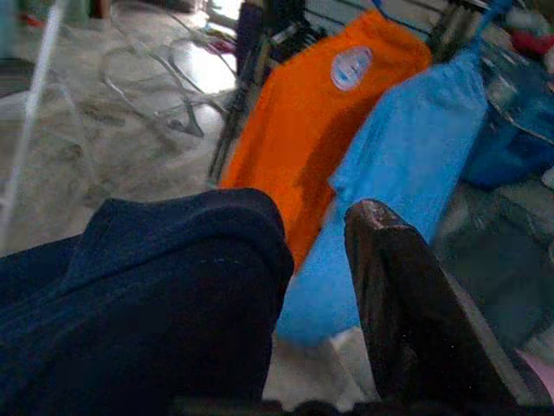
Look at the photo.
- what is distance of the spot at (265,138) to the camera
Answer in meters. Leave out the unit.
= 0.595
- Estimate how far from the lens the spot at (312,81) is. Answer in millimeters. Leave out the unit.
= 573
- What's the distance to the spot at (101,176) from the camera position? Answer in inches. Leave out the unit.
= 47.3
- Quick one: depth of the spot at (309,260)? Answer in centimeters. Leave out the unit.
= 64.8
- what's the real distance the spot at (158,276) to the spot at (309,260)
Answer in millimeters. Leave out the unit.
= 585
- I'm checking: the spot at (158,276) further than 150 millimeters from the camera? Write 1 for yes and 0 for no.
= 0
